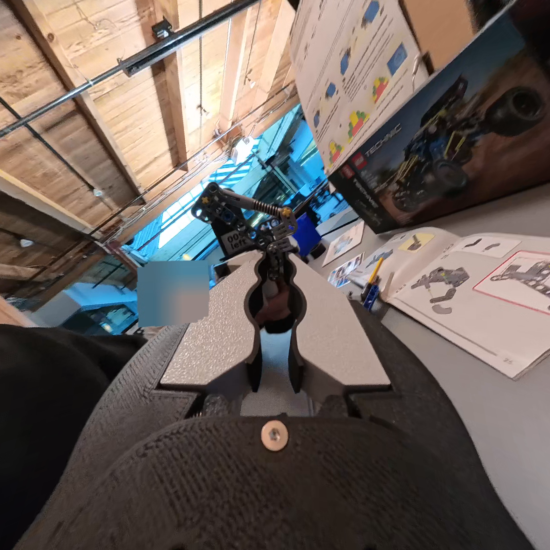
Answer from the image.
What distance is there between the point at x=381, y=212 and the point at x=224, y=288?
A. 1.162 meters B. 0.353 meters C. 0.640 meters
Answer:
B. 0.353 meters
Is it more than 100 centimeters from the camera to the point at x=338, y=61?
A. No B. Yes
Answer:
A. No
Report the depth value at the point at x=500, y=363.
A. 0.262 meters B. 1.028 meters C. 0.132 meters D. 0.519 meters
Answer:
C. 0.132 meters
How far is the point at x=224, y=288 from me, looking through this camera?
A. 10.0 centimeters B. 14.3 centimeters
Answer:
A. 10.0 centimeters
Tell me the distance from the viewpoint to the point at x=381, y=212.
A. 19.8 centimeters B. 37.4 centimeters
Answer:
B. 37.4 centimeters
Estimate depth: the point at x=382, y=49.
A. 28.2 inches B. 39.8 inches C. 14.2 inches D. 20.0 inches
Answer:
C. 14.2 inches
